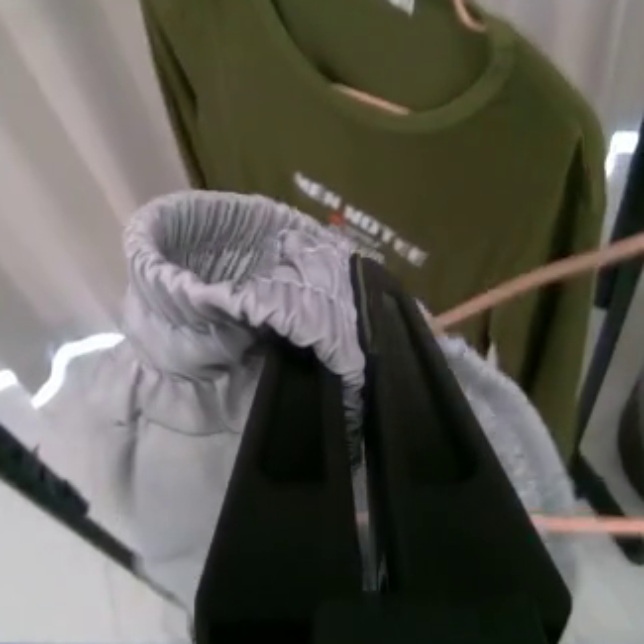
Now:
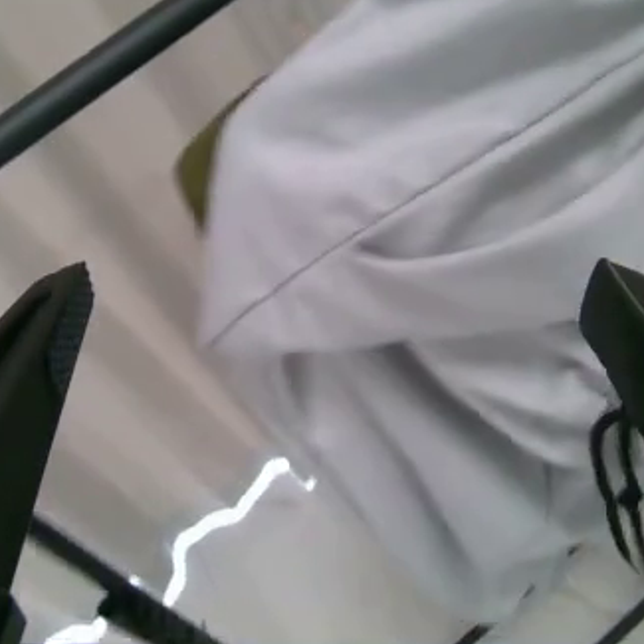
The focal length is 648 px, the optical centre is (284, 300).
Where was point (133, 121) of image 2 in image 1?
out of view
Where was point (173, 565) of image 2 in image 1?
[48, 374]
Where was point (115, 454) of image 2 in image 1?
[15, 253]
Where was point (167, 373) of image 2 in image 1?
[88, 189]
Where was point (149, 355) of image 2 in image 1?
[73, 165]
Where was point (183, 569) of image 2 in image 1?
[56, 381]
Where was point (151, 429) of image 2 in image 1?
[58, 239]
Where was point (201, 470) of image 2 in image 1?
[99, 295]
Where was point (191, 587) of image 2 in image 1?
[59, 399]
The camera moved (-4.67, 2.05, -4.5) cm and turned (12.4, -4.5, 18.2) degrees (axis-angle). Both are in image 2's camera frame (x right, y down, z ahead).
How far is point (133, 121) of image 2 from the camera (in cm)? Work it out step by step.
In image 1: out of view, so can't triangulate
Depth ≈ 106.0 cm
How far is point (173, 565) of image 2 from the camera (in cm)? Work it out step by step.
In image 1: (48, 374)
Lens distortion: small
With the camera's turn undone = (48, 374) rotated by (-12.4, 4.5, -18.2) degrees = (149, 583)
Shift in x = 149 - 173 = -24 px
Pixels from centre = 149 - 284 = -135 px
Depth = (focal length * move right - pixels from centre * move ahead) / shift = (648 * (-4.67) - (-135) * (-4.5)) / (-24) = (-3026.16 - 607.5) / (-24) = -3633.66 / (-24) = 151.4 cm
